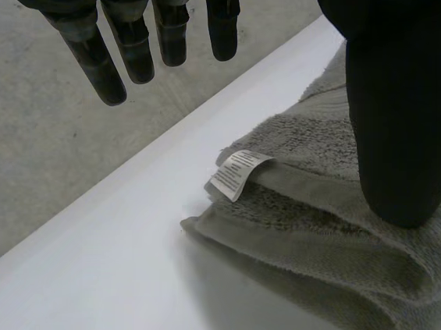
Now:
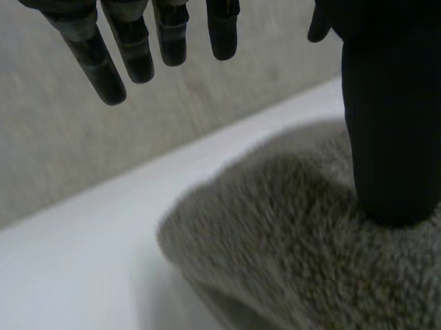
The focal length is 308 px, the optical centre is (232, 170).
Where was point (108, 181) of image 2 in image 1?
[107, 176]
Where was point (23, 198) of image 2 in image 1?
[28, 210]
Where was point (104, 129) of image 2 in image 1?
[90, 127]
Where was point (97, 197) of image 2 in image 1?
[99, 193]
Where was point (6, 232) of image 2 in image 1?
[21, 244]
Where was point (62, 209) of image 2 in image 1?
[68, 212]
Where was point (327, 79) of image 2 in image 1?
[300, 30]
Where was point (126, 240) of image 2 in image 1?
[134, 224]
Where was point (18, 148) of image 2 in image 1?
[11, 163]
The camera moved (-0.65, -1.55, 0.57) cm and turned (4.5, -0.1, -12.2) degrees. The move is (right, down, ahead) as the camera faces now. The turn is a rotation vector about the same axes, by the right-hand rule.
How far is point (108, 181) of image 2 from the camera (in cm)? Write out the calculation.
Same point in image 1: (107, 176)
Lens distortion: small
Corrected for the turn = (107, 176) rotated by (-4.5, 0.1, 12.2) degrees = (106, 174)
Parallax in y = 174 − 181 = -7 px, too small to triangulate
Depth by eye ≈ 60.8 cm
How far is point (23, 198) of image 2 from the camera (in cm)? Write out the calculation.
Same point in image 1: (28, 210)
Lens distortion: small
Corrected for the turn = (28, 210) rotated by (-4.5, 0.1, 12.2) degrees = (21, 190)
Parallax in y = 190 − 198 = -8 px, too small to triangulate
Depth by eye ≈ 56.5 cm
